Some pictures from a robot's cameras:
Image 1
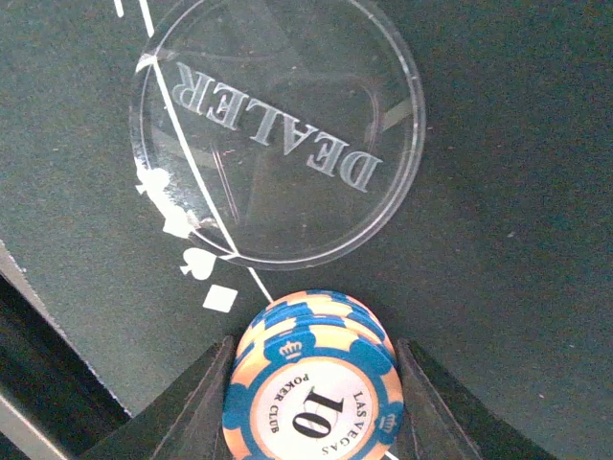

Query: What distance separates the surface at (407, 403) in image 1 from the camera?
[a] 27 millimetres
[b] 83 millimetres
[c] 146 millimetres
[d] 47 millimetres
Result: b
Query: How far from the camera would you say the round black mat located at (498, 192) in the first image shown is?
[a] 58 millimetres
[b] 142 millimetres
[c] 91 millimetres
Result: c
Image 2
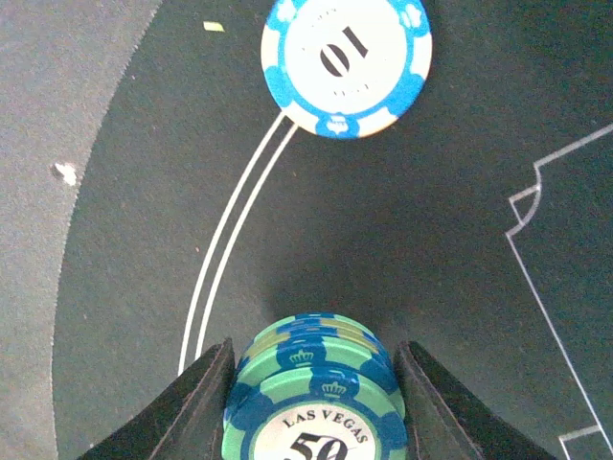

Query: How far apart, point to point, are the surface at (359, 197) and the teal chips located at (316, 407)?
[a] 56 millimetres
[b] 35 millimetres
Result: a
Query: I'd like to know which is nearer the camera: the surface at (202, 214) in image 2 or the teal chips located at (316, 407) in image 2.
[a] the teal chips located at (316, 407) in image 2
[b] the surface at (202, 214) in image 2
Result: a
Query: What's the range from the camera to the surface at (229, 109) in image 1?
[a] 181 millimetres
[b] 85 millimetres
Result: b
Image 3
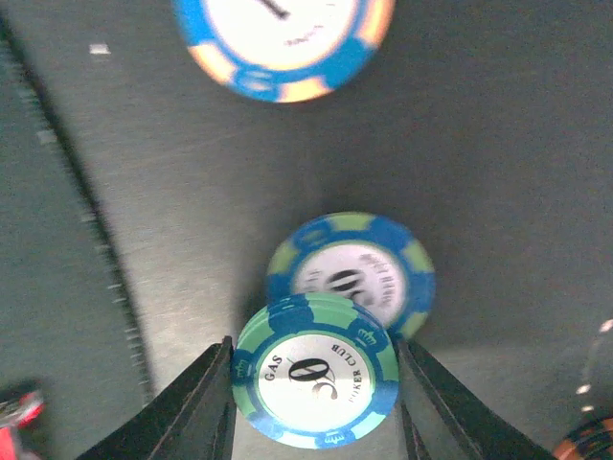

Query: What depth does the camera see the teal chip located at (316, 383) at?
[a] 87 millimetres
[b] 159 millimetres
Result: a
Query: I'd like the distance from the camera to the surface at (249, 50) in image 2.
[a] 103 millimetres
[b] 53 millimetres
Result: a
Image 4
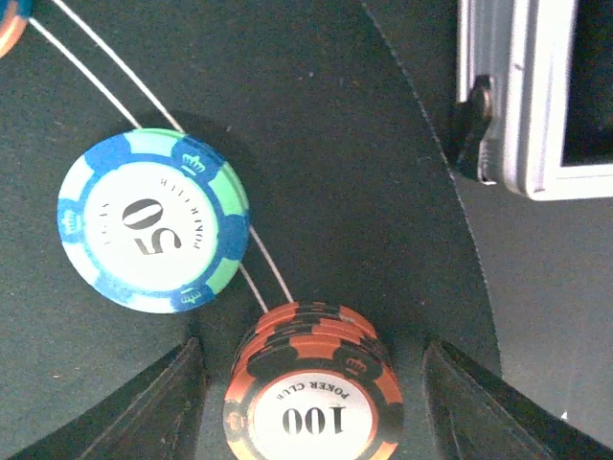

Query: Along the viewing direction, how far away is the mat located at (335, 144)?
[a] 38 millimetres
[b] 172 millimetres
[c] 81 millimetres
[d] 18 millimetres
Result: c
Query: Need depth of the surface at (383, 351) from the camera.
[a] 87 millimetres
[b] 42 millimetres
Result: a
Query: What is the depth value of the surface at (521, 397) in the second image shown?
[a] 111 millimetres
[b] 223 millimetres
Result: a
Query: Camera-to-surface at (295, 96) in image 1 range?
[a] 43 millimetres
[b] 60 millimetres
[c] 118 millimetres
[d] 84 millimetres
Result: d
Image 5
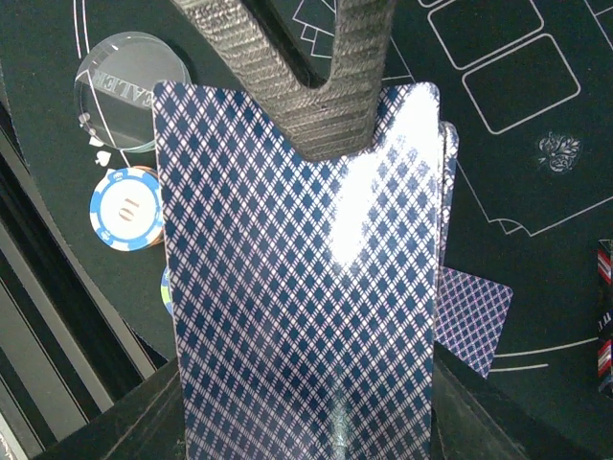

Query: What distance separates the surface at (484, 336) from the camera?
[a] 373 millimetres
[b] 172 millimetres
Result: b
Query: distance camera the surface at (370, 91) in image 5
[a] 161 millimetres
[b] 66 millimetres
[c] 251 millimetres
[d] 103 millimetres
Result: b
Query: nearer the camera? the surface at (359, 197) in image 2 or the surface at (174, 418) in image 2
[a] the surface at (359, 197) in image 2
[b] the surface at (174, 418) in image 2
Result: b
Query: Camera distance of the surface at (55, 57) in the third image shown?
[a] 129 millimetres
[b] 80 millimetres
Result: b
